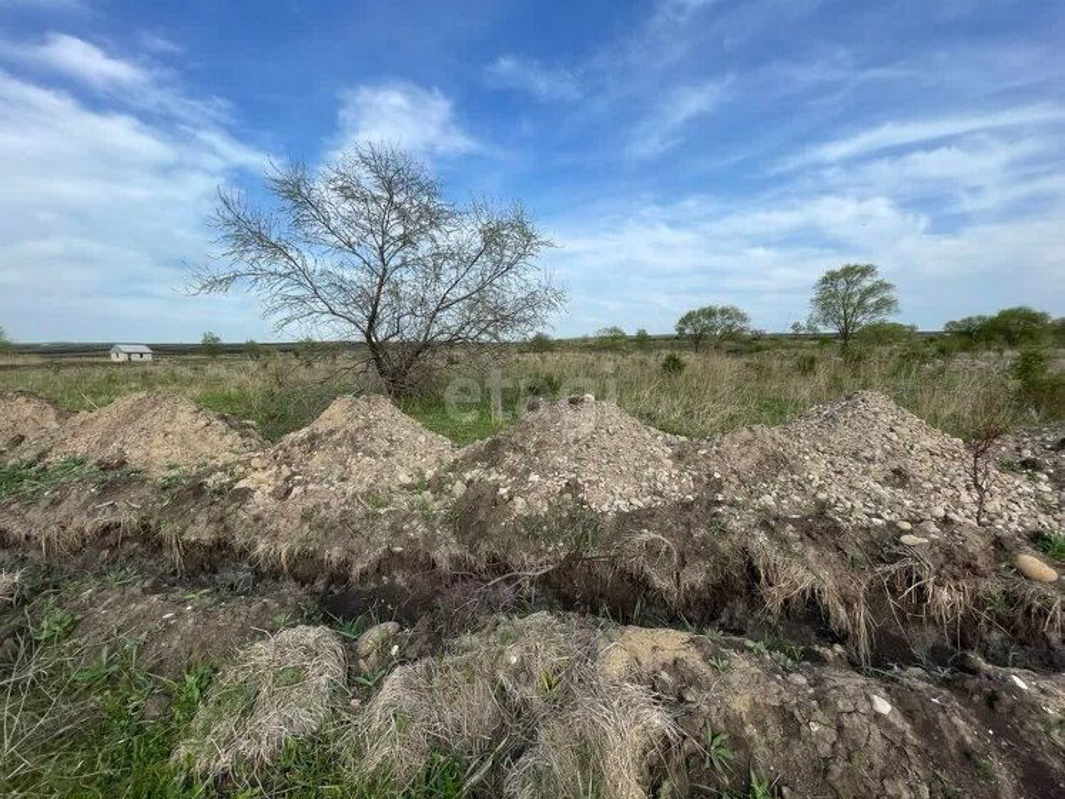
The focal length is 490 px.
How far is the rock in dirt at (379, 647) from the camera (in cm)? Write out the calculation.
Edge pixels: (387, 621), (364, 674)
Real span ≈ 36.0 cm
Span in the image = √((387 − 364)² + (674 − 621)²) = 58 px
Distance from the camera = focal length × real span / span in the image = 490 × 36.0 / 58 = 304.1 cm
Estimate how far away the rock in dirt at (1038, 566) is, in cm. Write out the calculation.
Edge pixels: (1015, 556), (1054, 582)
Real span ≈ 32.2 cm
Span in the image = √((1054 − 1015)² + (582 − 556)²) = 47 px
Distance from the camera = focal length × real span / span in the image = 490 × 32.2 / 47 = 335.7 cm
